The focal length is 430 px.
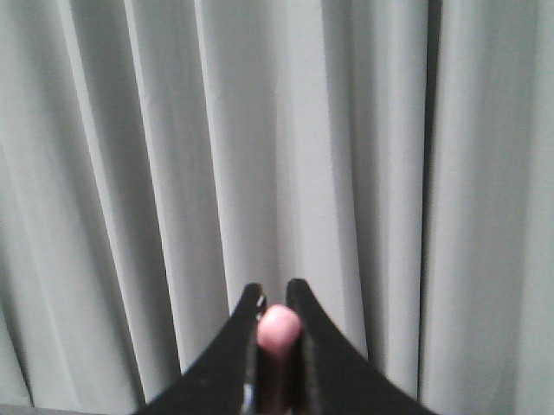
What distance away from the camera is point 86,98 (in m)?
0.525

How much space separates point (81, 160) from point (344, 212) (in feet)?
1.189

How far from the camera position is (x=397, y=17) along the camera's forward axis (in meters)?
0.427

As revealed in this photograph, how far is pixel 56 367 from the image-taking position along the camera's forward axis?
26.25 inches

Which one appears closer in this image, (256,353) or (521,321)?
(256,353)

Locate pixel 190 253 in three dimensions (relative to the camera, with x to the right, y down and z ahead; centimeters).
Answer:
(-11.5, 7.8, 58.9)

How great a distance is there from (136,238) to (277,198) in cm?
20.9

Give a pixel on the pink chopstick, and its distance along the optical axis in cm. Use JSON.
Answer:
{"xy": [280, 328], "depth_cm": 8.7}

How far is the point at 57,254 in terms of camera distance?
1.979ft

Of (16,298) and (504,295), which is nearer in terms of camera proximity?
(504,295)

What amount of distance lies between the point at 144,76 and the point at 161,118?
0.173 ft

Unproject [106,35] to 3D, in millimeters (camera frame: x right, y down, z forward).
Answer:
(-206, -199, 528)

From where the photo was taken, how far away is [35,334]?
670 millimetres

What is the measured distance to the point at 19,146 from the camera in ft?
1.856

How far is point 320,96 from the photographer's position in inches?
18.40

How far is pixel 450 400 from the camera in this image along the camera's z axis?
52.7 centimetres

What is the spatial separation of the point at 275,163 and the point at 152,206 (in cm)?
19.3

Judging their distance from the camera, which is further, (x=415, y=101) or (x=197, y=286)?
(x=197, y=286)
